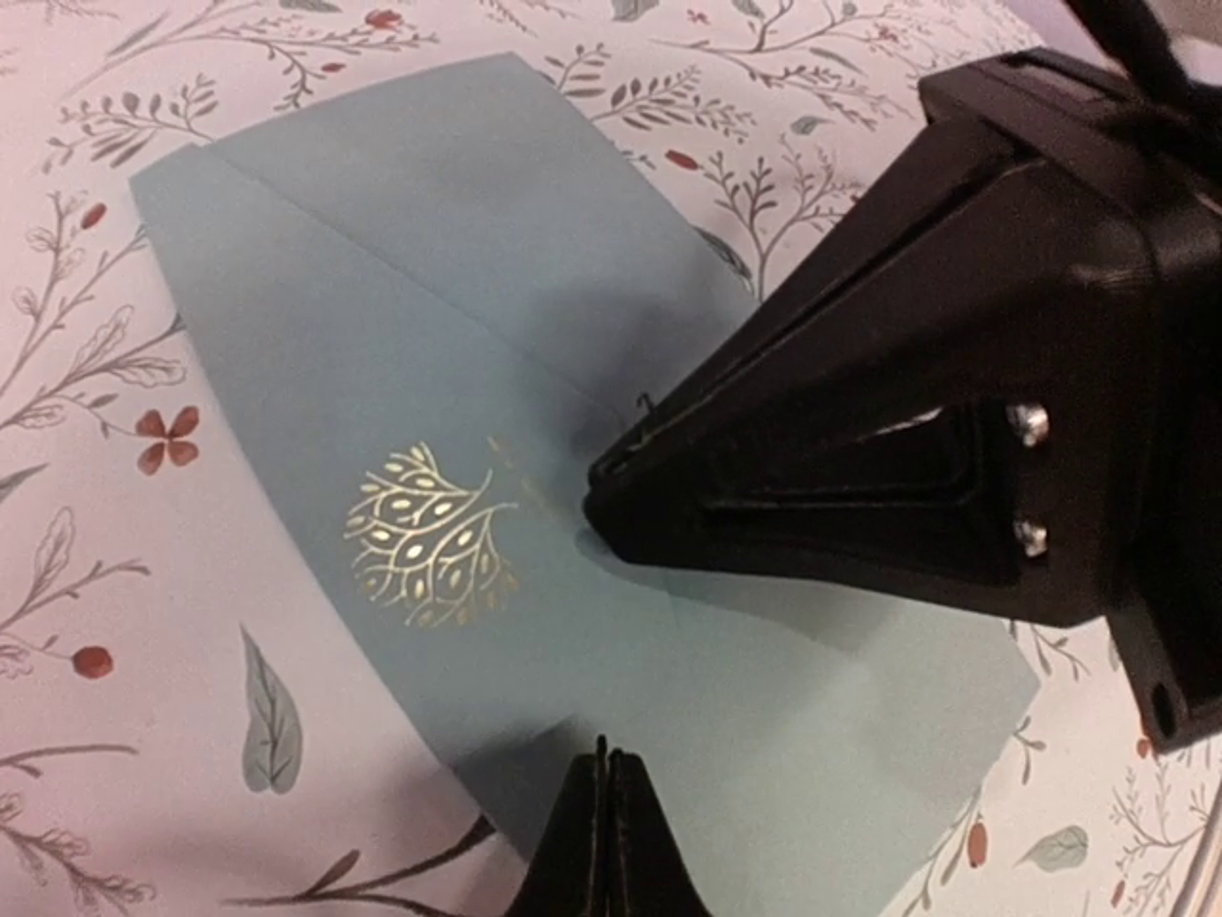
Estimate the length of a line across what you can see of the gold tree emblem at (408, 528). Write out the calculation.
Physical size ≈ 2.7 cm
Opposite edges: (356, 506), (501, 569)
Size in the image = √((501 − 356)² + (569 − 506)²) = 158 px
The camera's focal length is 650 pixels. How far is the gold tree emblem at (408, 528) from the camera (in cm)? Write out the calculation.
Depth = focal length × physical size ÷ size in the image = 650 × 2.7 ÷ 158 = 11.1 cm
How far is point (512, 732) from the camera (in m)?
0.098
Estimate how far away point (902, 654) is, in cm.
12.2
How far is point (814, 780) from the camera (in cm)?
10.6
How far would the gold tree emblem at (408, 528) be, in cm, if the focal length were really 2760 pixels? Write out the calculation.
Depth = focal length × physical size ÷ size in the image = 2760 × 2.7 ÷ 158 = 47.2 cm
